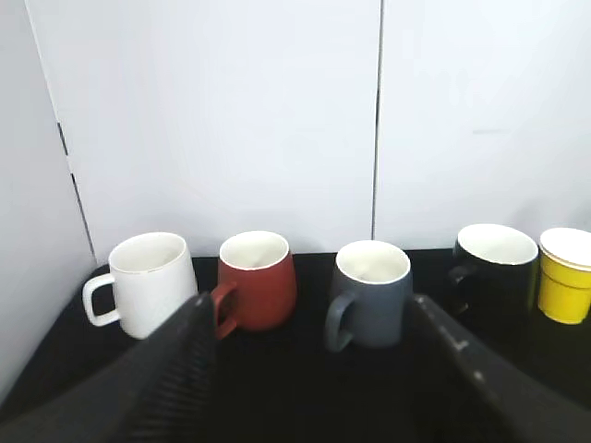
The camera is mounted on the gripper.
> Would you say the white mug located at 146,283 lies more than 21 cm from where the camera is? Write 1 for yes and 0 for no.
1
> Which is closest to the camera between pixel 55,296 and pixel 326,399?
Pretty sure it's pixel 326,399.
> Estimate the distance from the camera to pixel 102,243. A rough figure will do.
Around 66 cm.
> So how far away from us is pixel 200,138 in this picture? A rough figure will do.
61 cm.
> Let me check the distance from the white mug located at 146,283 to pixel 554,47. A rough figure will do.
57 cm or so.
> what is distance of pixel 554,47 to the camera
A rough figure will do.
It's 58 cm away.
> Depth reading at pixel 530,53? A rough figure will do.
Its depth is about 58 cm.
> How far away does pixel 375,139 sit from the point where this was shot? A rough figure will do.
Somewhere near 62 cm.
